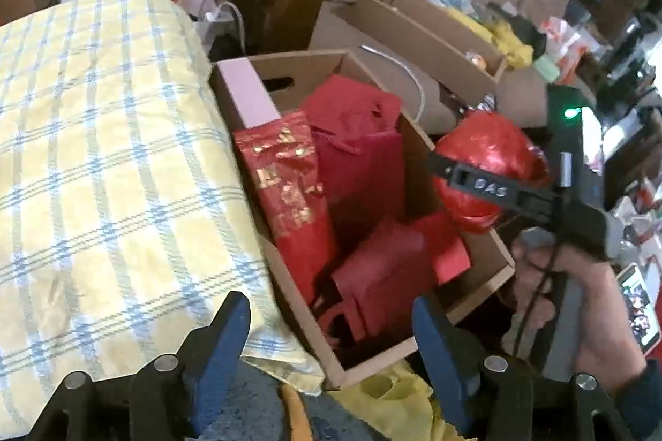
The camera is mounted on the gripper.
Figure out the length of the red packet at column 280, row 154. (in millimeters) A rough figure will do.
Approx. 142 mm

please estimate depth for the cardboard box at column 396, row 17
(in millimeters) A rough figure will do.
Approx. 638 mm

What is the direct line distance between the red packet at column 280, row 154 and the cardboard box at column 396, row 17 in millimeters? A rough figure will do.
Approx. 571 mm

